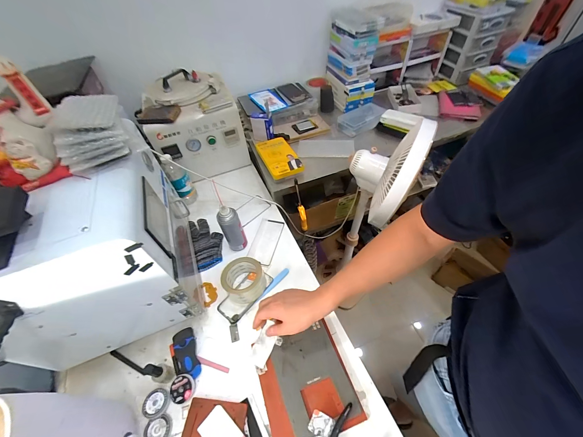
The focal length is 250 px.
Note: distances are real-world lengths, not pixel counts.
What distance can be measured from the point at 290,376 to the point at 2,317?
45.4 cm

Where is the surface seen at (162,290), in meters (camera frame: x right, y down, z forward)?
(-0.235, 0.132, 0.449)

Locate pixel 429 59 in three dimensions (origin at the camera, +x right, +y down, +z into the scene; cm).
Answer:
(59.7, -69.0, 106.2)

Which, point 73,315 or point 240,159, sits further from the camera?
point 240,159

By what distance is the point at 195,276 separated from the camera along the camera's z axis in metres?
0.639

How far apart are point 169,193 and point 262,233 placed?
272 millimetres

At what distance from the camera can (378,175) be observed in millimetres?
726

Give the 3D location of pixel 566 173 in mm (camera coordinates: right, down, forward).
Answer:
(226, -37, 202)

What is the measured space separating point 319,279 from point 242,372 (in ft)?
2.990

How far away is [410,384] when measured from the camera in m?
0.472

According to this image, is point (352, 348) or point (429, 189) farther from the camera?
point (429, 189)

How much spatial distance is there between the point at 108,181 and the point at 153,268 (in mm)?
161

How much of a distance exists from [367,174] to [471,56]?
76.9 centimetres

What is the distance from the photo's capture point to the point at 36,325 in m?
0.378

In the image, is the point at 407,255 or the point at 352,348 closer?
the point at 407,255

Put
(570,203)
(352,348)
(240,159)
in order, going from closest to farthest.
(570,203), (352,348), (240,159)

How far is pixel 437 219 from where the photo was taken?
35.5 centimetres

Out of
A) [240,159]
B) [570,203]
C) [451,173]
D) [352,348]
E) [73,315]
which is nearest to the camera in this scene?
[570,203]

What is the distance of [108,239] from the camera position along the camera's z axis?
0.335m

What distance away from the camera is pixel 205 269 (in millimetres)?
651

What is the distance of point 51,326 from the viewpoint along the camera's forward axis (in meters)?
0.396

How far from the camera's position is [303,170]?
77.0 centimetres

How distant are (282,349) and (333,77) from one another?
0.978m
